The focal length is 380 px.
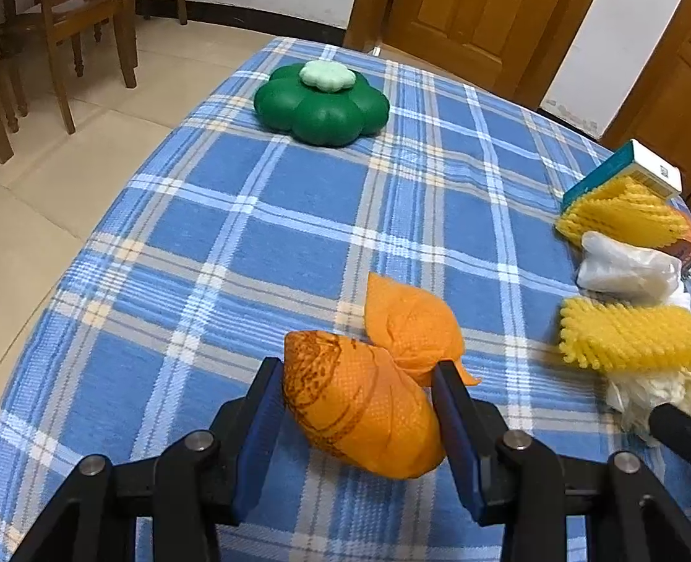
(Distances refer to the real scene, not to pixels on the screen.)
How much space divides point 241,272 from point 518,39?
1.948 m

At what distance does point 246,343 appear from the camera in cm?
15.6

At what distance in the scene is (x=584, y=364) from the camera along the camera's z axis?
0.152 meters

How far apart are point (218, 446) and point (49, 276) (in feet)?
3.184

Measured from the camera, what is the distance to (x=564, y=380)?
171 millimetres

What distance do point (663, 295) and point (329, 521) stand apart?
0.208 m

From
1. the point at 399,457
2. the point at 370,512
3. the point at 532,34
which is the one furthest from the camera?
the point at 532,34

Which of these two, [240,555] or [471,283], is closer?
[240,555]

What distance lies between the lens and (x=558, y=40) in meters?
1.213

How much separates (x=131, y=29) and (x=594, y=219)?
1.665m

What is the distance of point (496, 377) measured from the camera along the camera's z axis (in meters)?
0.167

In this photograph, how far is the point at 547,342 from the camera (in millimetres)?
183

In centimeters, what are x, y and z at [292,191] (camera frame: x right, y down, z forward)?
(-3.0, -5.1, 21.1)

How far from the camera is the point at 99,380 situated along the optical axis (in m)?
0.131

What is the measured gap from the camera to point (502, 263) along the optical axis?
0.210 m

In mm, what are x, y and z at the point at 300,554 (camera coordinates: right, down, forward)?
(-17, 99, 111)

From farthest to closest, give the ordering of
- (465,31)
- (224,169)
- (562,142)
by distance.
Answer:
(465,31), (562,142), (224,169)

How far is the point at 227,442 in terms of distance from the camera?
0.255ft

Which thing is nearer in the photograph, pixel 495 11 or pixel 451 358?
pixel 451 358

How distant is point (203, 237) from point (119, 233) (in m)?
0.048

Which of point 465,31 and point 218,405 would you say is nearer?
point 218,405

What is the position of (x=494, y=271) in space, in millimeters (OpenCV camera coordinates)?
(85, -5, 206)

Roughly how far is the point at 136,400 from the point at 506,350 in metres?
0.171
